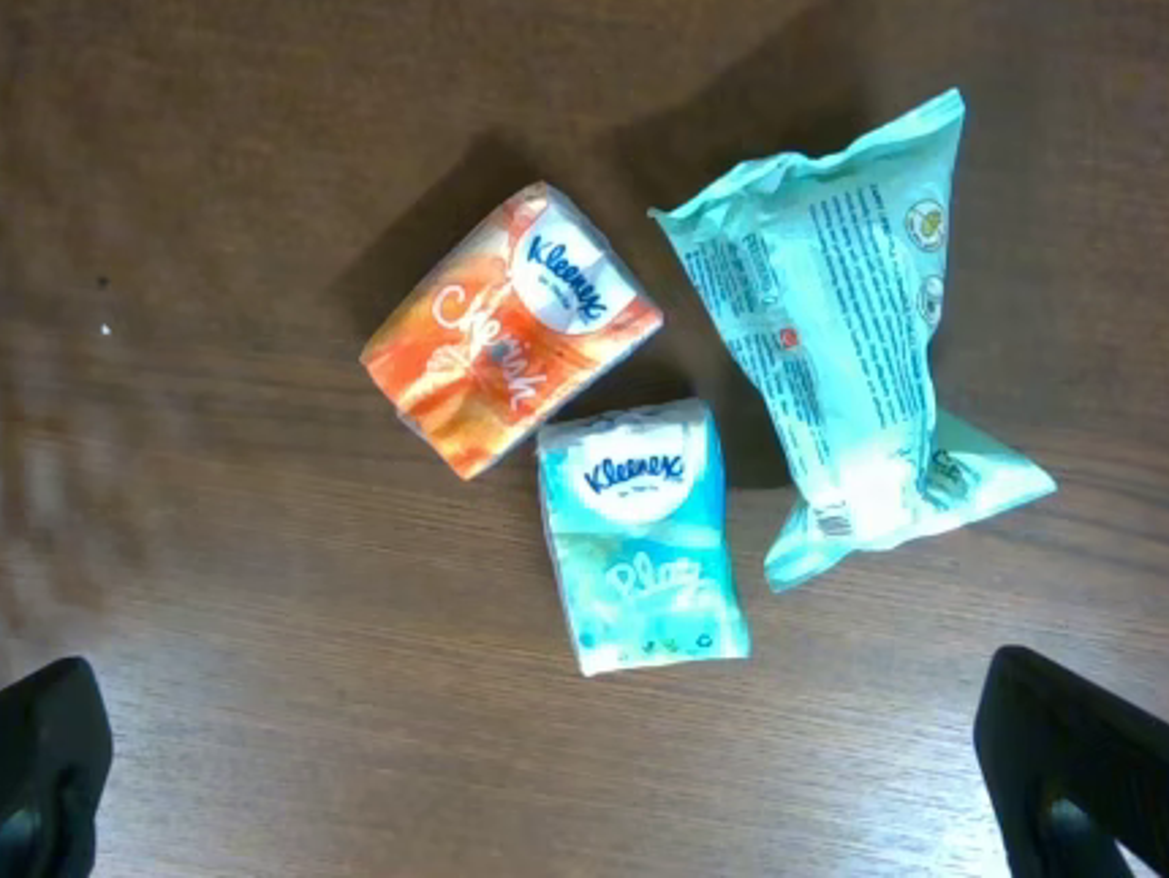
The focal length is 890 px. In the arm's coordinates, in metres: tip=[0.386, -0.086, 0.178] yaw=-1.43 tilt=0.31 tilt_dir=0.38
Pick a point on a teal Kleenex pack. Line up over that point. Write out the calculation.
Teal Kleenex pack: pixel (634, 482)
Going straight down, the gripper lands at: (588, 419)
Offset right in the image: about 0.014 m
Offset up in the image: about -0.017 m
Image right, in the arm's axes = (cos(yaw), sin(yaw)) = (cos(-1.43), sin(-1.43)) = (0.140, -0.990)
Image up, in the arm's axes = (-sin(yaw), cos(yaw)) = (0.990, 0.140)
Move = offset right * image right + offset up * image up = 0.014 * (0.140, -0.990) + (-0.017) * (0.990, 0.140) = (-0.015, -0.016) m
Target = tip + move = (0.386, -0.086) + (-0.015, -0.016) = (0.371, -0.102) m
Length of the move = sqrt((-0.015)^2 + (-0.016)^2) = 0.022 m
Lined up before moving (within 0.02 m)? 0.022 >= 0.02, so no
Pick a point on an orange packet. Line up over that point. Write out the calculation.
Orange packet: pixel (526, 316)
Going straight down, the gripper lands at: (588, 419)
Offset right in the image: about -0.018 m
Offset up in the image: about 0.029 m
Image right, in the arm's axes = (cos(yaw), sin(yaw)) = (cos(-1.43), sin(-1.43)) = (0.140, -0.990)
Image up, in the arm's axes = (-sin(yaw), cos(yaw)) = (0.990, 0.140)
Move = offset right * image right + offset up * image up = -0.018 * (0.140, -0.990) + 0.029 * (0.990, 0.140) = (0.026, 0.022) m
Target = tip + move = (0.386, -0.086) + (0.026, 0.022) = (0.412, -0.064) m
Length of the move = sqrt(0.026^2 + 0.022^2) = 0.034 m
Lined up before moving (within 0.02 m)? 0.034 >= 0.02, so no
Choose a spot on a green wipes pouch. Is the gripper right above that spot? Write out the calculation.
Green wipes pouch: pixel (808, 237)
Going straight down, the gripper lands at: (588, 419)
Offset right in the image: about 0.056 m
Offset up in the image: about 0.052 m
Image right, in the arm's axes = (cos(yaw), sin(yaw)) = (cos(-1.43), sin(-1.43)) = (0.140, -0.990)
Image up, in the arm's axes = (-sin(yaw), cos(yaw)) = (0.990, 0.140)
Move = offset right * image right + offset up * image up = 0.056 * (0.140, -0.990) + 0.052 * (0.990, 0.140) = (0.059, -0.048) m
Target = tip + move = (0.386, -0.086) + (0.059, -0.048) = (0.445, -0.134) m
Length of the move = sqrt(0.059^2 + (-0.048)^2) = 0.076 m
Lined up (within 0.02 m)? 0.076 >= 0.02, so no
